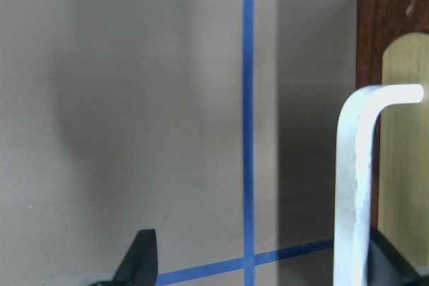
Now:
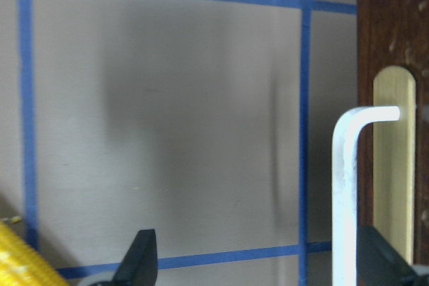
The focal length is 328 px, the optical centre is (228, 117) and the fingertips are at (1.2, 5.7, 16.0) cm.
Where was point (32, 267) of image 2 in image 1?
out of view
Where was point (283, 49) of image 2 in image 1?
[220, 27]
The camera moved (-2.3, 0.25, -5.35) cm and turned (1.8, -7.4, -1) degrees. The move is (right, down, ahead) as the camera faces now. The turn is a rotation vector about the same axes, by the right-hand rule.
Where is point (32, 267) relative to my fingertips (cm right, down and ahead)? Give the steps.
Match in image 1: out of view, so can't triangulate
Depth by eye ≈ 24.0 cm
Right of the camera = (x - centre x) · depth / focal length = (32 - 228) · 24.0 / 328 = -14.3 cm
Down from the camera = (y - centre y) · depth / focal length = (267 - 117) · 24.0 / 328 = 11.0 cm
From the fingertips = (right, down, depth) - fingertips = (-14.3, 11.0, 24.0) - (1.2, 5.7, 16.0) = (-15.5, 5.3, 8.0) cm
Between the fingers? no
